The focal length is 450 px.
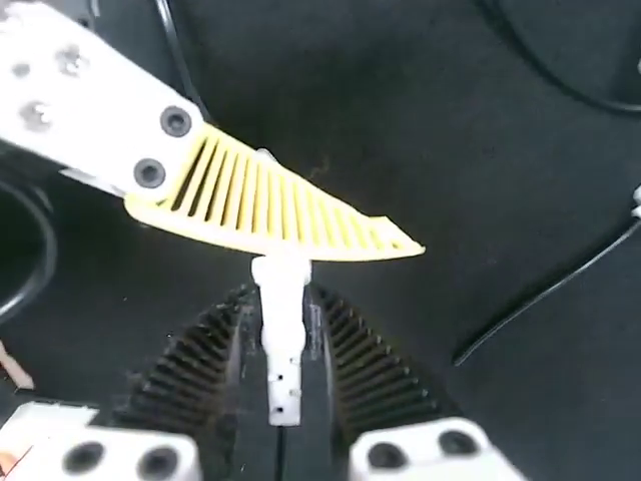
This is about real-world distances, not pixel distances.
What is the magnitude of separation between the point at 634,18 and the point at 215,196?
0.786ft

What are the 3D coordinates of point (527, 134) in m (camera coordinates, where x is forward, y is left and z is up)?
(0.240, -0.112, 0.052)

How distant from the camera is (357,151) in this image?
0.769 feet

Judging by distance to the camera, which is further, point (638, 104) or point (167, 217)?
point (638, 104)

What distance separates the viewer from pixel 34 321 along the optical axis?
245mm

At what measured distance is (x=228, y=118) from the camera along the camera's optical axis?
22.3 centimetres

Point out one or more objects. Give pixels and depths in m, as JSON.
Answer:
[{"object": "white plug", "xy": [279, 372], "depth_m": 0.128}]

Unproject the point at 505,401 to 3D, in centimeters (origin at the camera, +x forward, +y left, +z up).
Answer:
(29.3, -12.2, -10.7)

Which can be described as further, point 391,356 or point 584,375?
point 584,375

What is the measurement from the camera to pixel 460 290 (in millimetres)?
265

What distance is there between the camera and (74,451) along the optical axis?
73 millimetres

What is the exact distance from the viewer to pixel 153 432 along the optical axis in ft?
0.26

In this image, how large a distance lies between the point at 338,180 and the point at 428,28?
8.5cm

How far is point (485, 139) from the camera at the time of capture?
0.24m

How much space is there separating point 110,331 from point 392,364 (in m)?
0.20

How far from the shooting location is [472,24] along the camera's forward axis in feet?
0.72

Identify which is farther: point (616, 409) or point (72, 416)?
point (616, 409)

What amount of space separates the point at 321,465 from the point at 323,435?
0.98 inches
